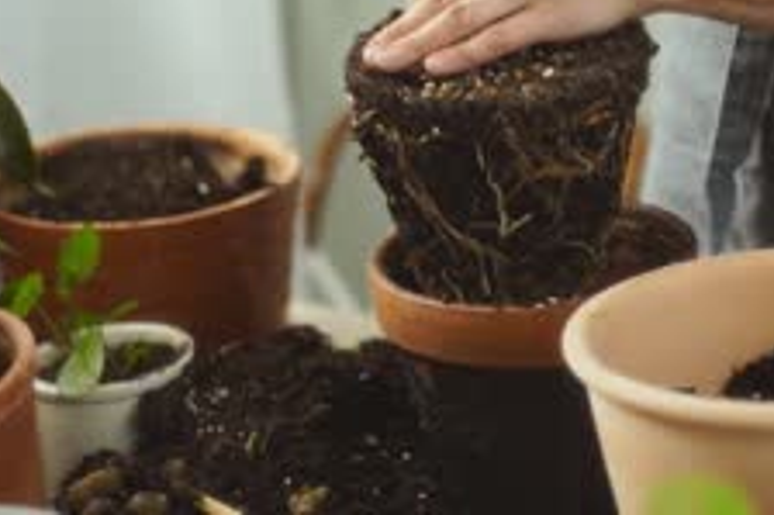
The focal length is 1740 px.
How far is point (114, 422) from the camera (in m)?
0.827
